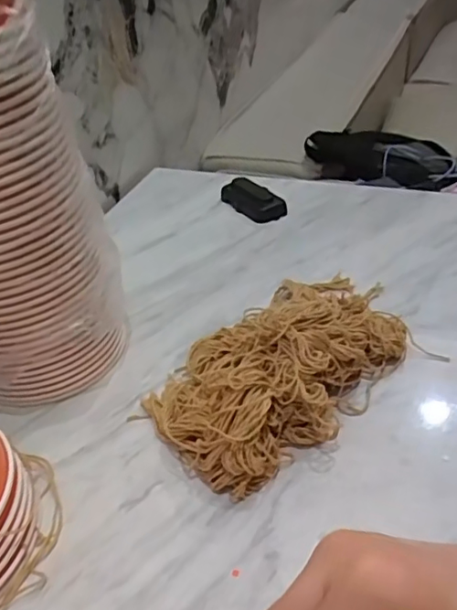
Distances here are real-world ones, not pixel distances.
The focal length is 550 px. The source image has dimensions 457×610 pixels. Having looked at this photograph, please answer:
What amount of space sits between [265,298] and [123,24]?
489mm

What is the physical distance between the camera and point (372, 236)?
2.289 feet

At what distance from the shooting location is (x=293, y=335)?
46.3cm

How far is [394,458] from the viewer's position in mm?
437

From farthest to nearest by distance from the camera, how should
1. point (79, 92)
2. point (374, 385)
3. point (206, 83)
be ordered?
1. point (206, 83)
2. point (79, 92)
3. point (374, 385)

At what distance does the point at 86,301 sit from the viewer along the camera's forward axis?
1.612 ft

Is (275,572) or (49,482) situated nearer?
(275,572)

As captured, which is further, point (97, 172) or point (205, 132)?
point (205, 132)

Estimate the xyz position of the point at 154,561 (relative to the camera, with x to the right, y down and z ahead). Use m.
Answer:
(-0.055, 0.188, 0.387)

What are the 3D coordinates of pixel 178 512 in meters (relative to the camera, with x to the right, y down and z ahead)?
(-0.039, 0.163, 0.418)

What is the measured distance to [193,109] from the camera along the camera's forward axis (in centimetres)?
108.0

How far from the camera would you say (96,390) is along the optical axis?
53.6 cm

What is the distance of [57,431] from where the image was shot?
49.7cm

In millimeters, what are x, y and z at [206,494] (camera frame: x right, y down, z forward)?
(-18, 151, 426)

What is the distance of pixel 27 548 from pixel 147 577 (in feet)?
0.305

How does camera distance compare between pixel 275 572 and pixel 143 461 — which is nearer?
pixel 275 572

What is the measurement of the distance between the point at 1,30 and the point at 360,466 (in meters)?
0.404

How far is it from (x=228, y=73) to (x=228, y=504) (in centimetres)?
100.6

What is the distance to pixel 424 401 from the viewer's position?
18.81 inches

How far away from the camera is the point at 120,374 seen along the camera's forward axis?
550mm

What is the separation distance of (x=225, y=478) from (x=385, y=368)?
0.191 m

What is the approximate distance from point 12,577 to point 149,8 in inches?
32.66

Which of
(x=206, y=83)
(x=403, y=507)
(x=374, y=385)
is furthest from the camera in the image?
(x=206, y=83)
